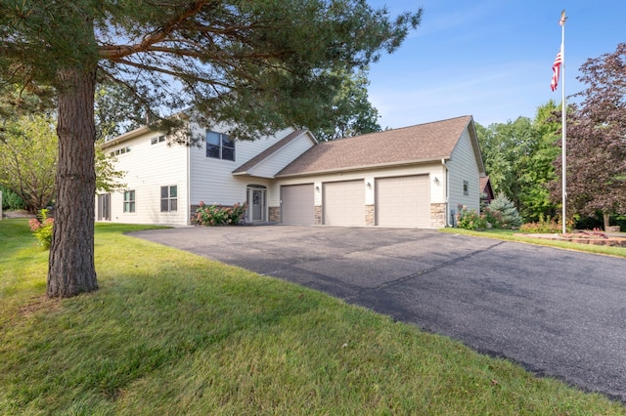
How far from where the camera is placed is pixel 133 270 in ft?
15.1

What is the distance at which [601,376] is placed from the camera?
2189 millimetres

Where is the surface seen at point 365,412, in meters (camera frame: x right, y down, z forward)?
(0.31, 1.22, 1.74)

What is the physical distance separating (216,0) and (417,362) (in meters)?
3.78

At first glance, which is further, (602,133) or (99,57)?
(602,133)

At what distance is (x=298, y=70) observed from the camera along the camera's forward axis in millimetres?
4191

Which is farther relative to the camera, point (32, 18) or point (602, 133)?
point (602, 133)

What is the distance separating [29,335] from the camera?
8.52 feet

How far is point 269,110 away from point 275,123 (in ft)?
1.33

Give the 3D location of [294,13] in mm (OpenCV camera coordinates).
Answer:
(-191, -2057, 3082)

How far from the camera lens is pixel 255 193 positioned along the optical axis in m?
16.5

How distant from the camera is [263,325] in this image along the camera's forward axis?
282cm

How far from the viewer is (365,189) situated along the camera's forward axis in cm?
1337

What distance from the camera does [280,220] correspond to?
53.4 ft

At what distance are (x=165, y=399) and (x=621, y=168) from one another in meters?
19.1

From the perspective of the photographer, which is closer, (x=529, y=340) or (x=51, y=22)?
(x=51, y=22)

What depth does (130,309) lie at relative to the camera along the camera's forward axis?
3143mm

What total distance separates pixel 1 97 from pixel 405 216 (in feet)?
39.0

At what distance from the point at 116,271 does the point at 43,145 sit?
11.2 metres

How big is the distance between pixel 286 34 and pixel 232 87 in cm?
168

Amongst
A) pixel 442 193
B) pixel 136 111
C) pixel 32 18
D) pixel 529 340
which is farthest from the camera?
pixel 442 193

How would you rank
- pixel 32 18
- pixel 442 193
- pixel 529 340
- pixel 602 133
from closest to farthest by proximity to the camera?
pixel 32 18, pixel 529 340, pixel 442 193, pixel 602 133

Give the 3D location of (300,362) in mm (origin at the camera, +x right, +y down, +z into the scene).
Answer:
(-92, 1172, 2211)
